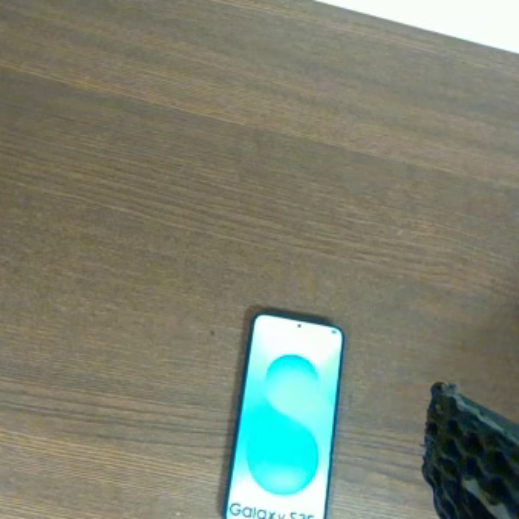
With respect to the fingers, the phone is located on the right.
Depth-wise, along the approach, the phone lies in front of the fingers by 8.7 inches.
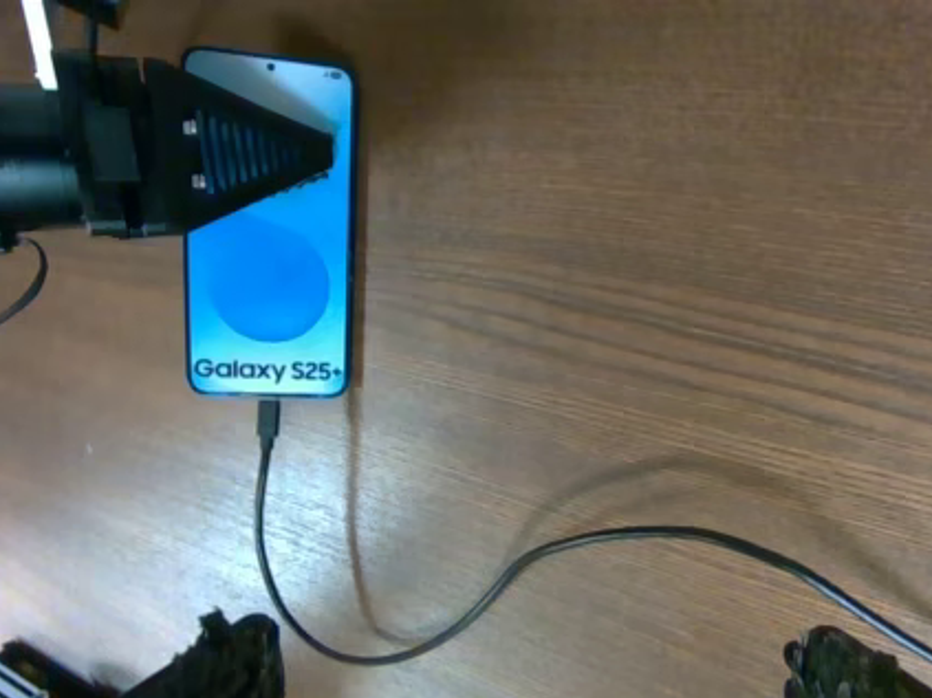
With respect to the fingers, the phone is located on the left.
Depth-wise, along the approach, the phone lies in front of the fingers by 10.7 inches.
